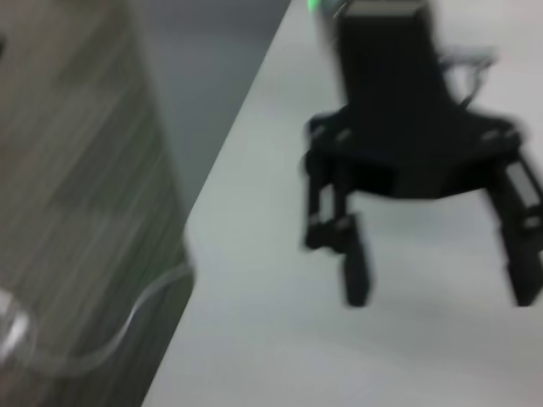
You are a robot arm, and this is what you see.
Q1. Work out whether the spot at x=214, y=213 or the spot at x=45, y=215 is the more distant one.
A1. spot at x=45, y=215

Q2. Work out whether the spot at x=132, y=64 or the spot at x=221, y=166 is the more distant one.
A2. spot at x=132, y=64

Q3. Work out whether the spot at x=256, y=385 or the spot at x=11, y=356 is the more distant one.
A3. spot at x=11, y=356

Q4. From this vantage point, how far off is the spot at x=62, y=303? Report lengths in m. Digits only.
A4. 1.39

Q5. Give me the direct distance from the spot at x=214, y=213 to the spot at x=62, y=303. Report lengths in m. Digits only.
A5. 1.00

